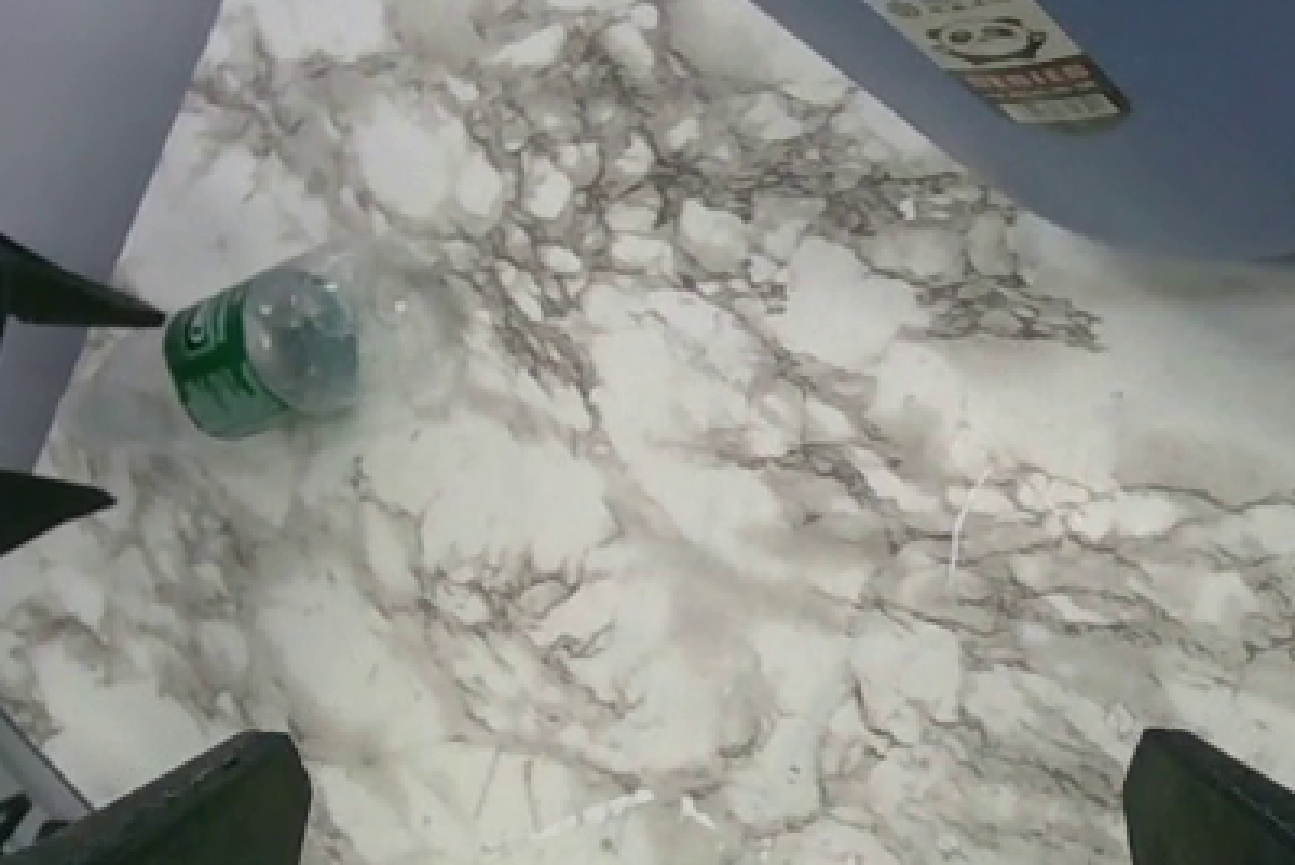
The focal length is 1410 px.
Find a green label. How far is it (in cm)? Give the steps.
Location: (231, 406)
Opposite edges: (198, 304), (245, 432)
Apparent size = √((245 − 198)² + (432 − 304)²) = 136 px
True size ≈ 5.7 cm
Distance from the camera = focal length × true size ÷ apparent size = 1410 × 5.7 ÷ 136 = 59.1 cm
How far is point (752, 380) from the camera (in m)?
0.512
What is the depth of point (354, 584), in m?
0.612
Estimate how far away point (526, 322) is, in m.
0.581
